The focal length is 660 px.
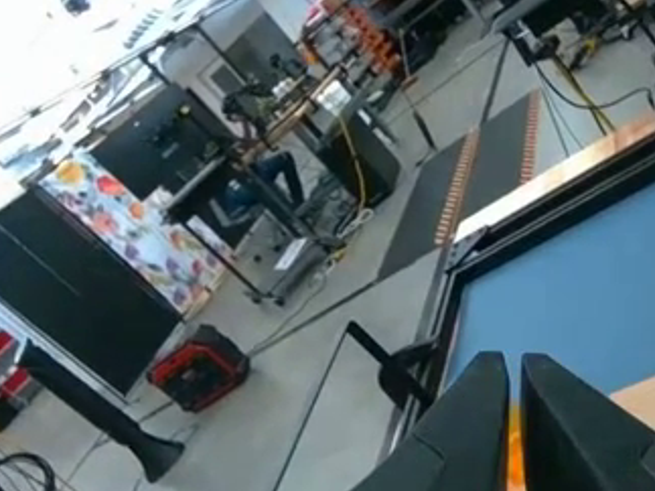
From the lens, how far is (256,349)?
4.038 meters

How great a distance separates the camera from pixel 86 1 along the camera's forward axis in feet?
14.558

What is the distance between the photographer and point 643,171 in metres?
0.633

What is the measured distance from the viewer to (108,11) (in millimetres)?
4473

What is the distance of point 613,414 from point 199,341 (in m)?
3.759

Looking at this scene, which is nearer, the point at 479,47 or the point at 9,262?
the point at 9,262

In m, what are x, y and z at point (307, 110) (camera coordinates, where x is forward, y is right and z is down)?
(4.260, -0.105, -0.846)

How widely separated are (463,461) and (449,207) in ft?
11.173

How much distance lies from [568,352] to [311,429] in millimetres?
2303

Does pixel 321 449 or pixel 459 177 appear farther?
pixel 459 177

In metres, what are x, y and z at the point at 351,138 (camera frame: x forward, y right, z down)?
(4.257, 0.173, -0.676)

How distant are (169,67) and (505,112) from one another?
7.148 feet

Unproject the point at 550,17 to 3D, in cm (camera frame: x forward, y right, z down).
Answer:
(105.1, 37.0, -38.0)

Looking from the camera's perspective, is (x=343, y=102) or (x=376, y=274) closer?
(x=376, y=274)

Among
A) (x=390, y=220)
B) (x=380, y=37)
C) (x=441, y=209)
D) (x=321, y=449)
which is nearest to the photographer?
(x=321, y=449)

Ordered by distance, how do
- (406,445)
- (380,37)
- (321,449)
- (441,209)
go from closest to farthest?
1. (406,445)
2. (321,449)
3. (441,209)
4. (380,37)

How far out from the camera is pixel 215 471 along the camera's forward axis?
312.8 cm

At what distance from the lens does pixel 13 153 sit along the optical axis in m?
4.348

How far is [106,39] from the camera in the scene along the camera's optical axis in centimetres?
448.6

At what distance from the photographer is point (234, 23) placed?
4.538 metres

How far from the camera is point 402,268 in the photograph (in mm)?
3260

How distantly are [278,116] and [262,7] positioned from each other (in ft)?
2.602
